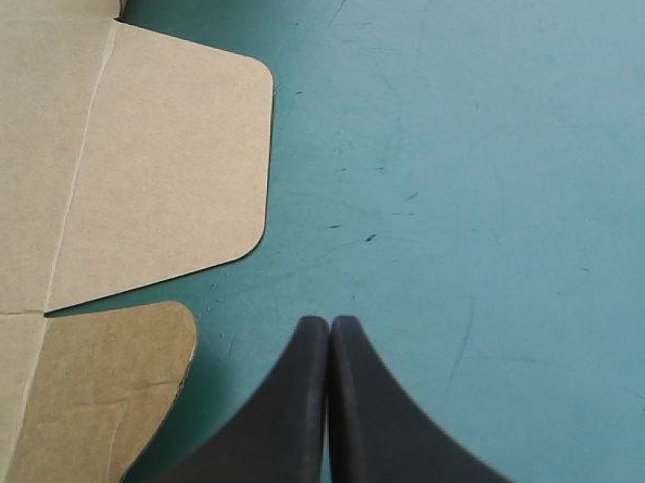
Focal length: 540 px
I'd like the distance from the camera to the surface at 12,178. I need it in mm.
277 millimeters
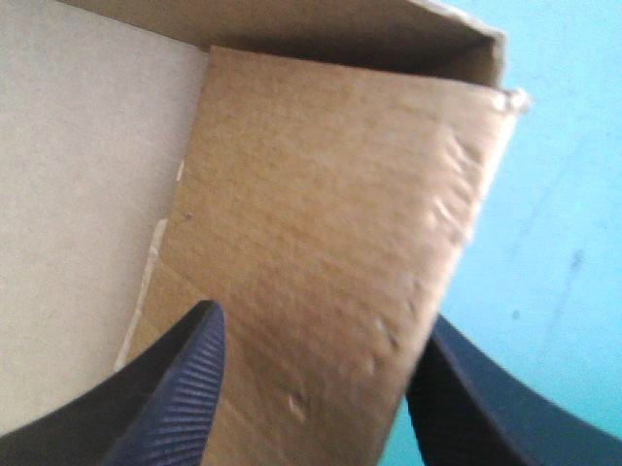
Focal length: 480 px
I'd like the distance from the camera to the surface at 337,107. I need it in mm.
119 millimeters
